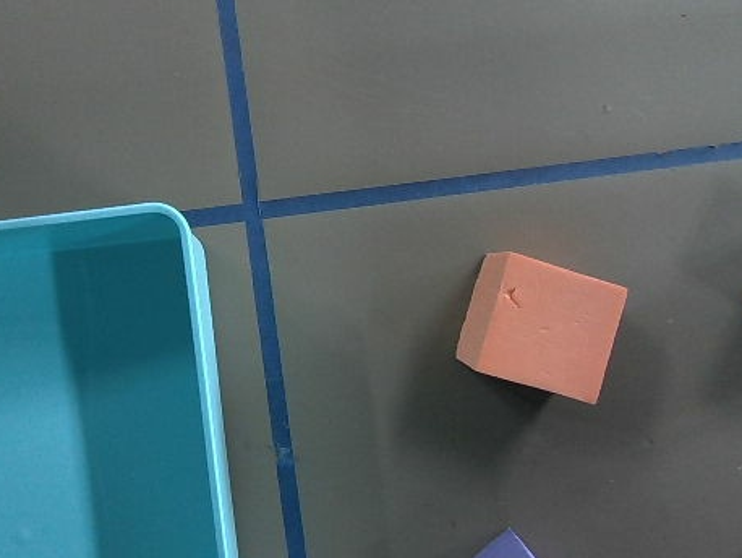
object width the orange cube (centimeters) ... 7.5
